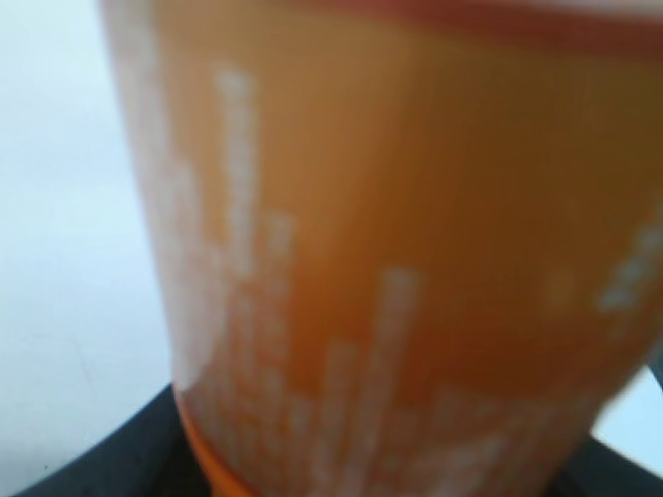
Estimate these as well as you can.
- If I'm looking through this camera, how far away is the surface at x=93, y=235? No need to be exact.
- 0.22 meters
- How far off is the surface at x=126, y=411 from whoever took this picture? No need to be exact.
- 0.17 meters
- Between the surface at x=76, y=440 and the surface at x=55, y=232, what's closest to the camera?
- the surface at x=76, y=440
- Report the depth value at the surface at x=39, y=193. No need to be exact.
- 0.23 meters
